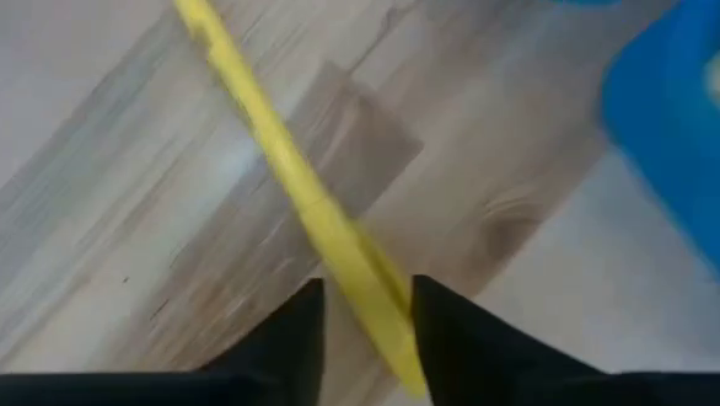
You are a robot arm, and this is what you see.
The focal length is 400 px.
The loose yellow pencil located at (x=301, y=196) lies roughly 39 mm from the fingertips.
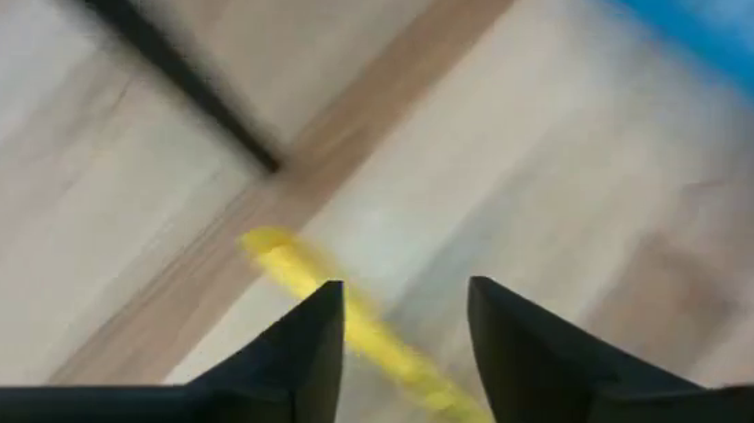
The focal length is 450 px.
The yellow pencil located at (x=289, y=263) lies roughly 76 mm from the fingertips.
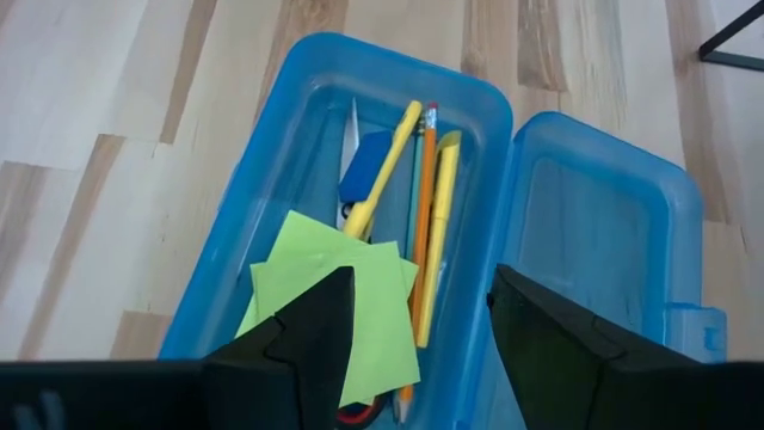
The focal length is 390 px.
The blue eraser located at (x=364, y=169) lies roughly 136 mm from the fingertips.
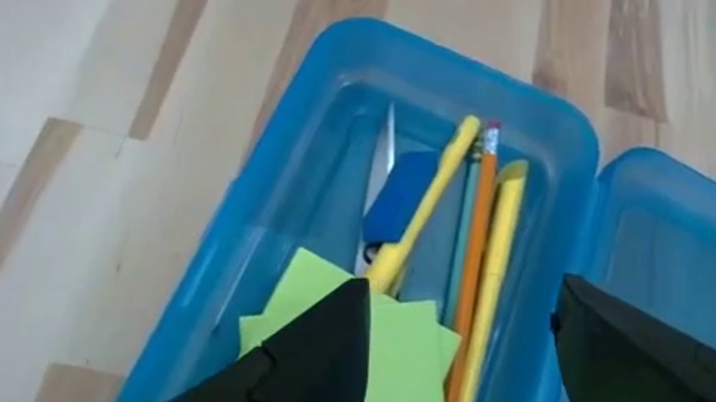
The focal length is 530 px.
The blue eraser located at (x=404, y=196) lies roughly 136 mm from the fingertips.
